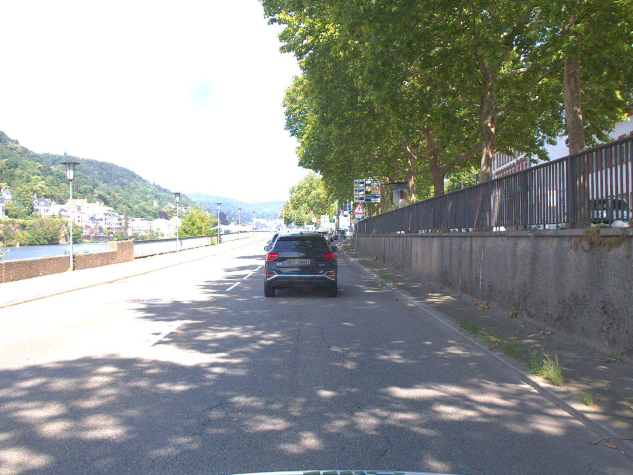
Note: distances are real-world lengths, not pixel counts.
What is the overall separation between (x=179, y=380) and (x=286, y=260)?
8336 mm

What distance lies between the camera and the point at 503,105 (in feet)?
102

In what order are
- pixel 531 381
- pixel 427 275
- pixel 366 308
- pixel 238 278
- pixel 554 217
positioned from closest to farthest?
pixel 531 381
pixel 554 217
pixel 366 308
pixel 427 275
pixel 238 278

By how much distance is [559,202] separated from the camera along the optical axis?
9502 mm

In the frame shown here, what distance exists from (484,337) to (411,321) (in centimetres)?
244

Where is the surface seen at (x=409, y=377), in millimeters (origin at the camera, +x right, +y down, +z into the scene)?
(994, 1428, 6822)

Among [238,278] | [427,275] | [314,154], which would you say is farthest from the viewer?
[314,154]

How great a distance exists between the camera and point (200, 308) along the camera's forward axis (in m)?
13.0

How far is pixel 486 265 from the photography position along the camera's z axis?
12913mm

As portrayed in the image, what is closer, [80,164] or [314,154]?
[80,164]

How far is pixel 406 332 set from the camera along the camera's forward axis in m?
9.99

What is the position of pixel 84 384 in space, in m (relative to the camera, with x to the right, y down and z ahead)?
(-2.35, 1.41, 6.48)

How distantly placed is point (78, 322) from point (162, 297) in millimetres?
4209

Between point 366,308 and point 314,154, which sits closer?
point 366,308

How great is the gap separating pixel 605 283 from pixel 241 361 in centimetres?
446

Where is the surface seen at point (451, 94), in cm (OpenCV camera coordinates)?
(515, -522, 2432)

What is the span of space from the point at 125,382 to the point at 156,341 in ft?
7.96

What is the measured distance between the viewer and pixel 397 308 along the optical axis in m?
13.0

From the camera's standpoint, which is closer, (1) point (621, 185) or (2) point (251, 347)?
(1) point (621, 185)

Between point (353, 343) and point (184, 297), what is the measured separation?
7487 millimetres

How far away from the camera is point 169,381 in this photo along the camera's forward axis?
6565 millimetres

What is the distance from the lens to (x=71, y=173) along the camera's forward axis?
84.4 ft

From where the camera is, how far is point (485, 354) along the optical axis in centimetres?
818
